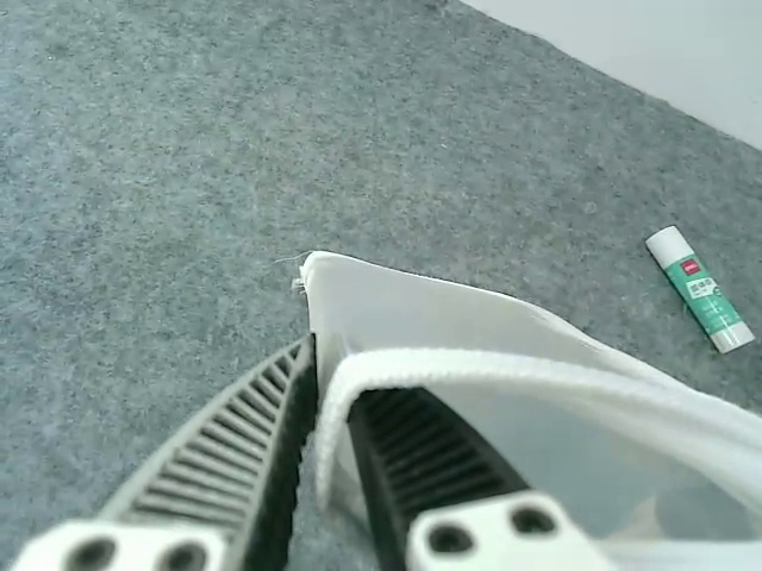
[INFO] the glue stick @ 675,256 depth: 36.8 centimetres
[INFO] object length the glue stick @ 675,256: 9.0 centimetres
